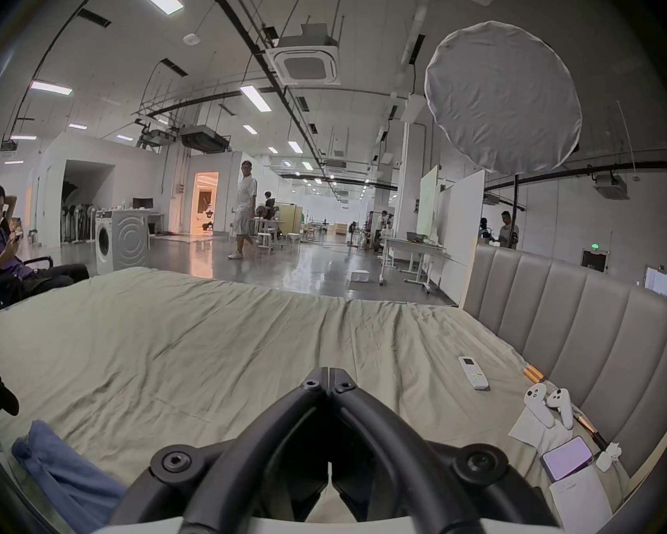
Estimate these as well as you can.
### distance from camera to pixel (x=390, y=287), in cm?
332.3

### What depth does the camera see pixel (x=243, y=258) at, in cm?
417.5

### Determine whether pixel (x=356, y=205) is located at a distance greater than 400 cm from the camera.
yes

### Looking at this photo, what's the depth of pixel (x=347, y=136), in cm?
703.8

